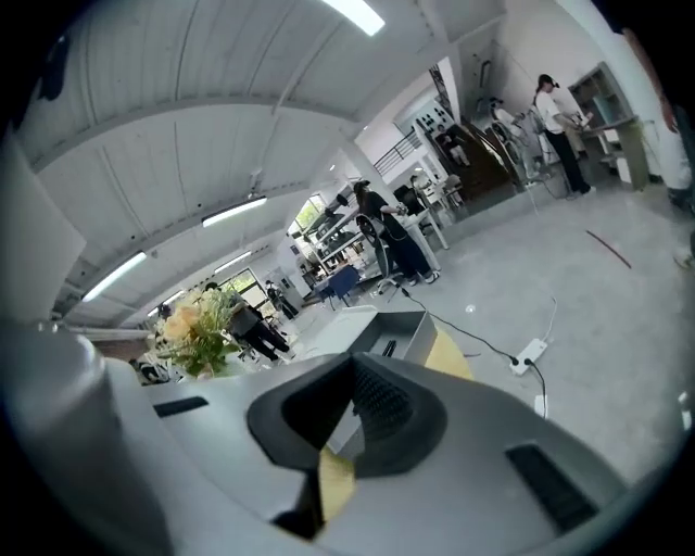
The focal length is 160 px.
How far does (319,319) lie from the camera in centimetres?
333.4

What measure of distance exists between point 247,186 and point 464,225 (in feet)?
12.614

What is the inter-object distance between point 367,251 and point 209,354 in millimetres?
2712

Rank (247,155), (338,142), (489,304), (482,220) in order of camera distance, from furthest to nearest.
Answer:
(338,142)
(482,220)
(247,155)
(489,304)

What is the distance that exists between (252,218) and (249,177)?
1494 mm

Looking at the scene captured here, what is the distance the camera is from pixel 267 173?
8.141 feet

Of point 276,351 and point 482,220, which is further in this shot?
point 276,351

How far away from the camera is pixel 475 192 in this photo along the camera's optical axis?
322.3 cm

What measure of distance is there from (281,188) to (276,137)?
143.7 cm

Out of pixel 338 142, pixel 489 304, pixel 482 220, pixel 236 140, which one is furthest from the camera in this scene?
pixel 338 142

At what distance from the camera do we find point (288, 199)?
3.844 metres

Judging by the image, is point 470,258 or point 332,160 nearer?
point 470,258

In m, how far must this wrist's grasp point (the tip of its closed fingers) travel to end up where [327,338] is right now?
0.263

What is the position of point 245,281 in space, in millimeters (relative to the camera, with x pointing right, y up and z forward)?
(-3588, -256, 4941)

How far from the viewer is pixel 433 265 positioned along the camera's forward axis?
6.645ft

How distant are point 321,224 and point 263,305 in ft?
11.412

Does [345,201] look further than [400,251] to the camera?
Yes

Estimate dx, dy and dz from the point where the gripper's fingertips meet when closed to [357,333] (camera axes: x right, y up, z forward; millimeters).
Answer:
(17, -61, 194)

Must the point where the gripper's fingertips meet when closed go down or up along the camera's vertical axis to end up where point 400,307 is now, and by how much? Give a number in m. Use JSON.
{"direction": "down", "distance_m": 0.348}

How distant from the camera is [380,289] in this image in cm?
264.4

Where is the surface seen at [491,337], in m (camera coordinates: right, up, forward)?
(0.877, -0.398, 0.811)

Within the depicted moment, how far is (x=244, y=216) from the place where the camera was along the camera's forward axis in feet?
10.569

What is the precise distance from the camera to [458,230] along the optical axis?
2.489 meters

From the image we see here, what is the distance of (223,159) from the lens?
5.096ft

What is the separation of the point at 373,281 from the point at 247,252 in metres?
4.002

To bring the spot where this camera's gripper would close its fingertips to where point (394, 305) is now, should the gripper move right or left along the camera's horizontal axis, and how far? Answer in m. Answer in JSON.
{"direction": "right", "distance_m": 0.542}

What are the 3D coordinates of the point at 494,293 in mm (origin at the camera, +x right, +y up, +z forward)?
(1157, -160, 1081)
